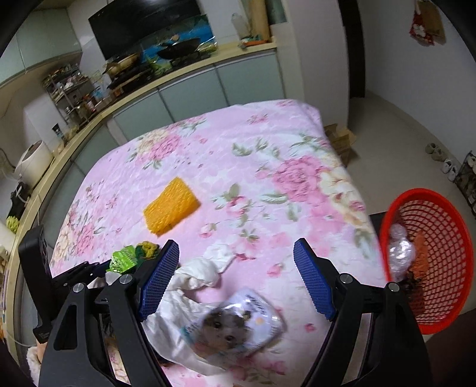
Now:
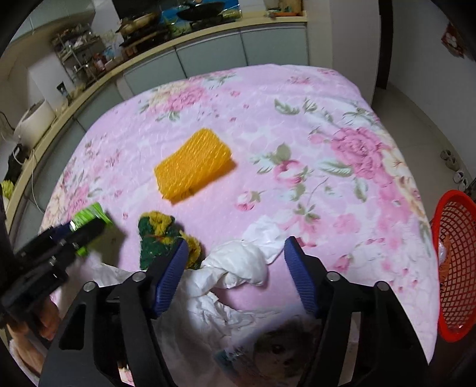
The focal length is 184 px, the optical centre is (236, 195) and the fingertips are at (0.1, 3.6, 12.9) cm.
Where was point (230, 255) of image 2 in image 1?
[191, 265]
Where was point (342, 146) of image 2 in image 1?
[282, 178]
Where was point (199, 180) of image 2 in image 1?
[174, 218]
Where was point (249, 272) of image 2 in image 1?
[203, 276]
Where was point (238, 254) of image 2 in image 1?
[196, 265]
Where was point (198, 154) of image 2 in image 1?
[173, 199]
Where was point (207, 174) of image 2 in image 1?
[178, 213]
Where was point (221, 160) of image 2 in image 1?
[187, 203]
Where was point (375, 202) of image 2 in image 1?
[306, 220]
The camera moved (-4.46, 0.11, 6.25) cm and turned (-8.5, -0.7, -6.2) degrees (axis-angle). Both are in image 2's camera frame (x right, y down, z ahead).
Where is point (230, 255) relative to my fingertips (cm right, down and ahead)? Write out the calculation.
In image 1: (191, 265)
Lens distortion: too large to triangulate
Estimated depth ≈ 11.4 cm
Right of the camera = (x − centre x) × depth / focal length = (230 − 236) × 11.4 / 184 = -0.4 cm
Down from the camera = (y − centre y) × depth / focal length = (255 − 195) × 11.4 / 184 = 3.7 cm
From the fingertips = (right, down, depth) − fingertips = (-0.4, 3.7, 11.4) − (0.1, 3.6, 12.9) = (-0.5, 0.1, -1.5) cm
Would closing now pinch that exact spot? yes
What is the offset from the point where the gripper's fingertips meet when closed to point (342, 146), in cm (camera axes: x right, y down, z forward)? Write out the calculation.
In image 1: (282, 178)
Lens distortion: too large to triangulate
Estimated depth ≈ 16.5 cm
Right of the camera ≈ 11.2 cm
Down from the camera ≈ -5.1 cm
From the fingertips = (right, down, depth) − fingertips = (11.2, -5.1, 16.5) − (0.1, 3.6, 12.9) = (11.1, -8.7, 3.6) cm
Would closing now pinch that exact spot? no
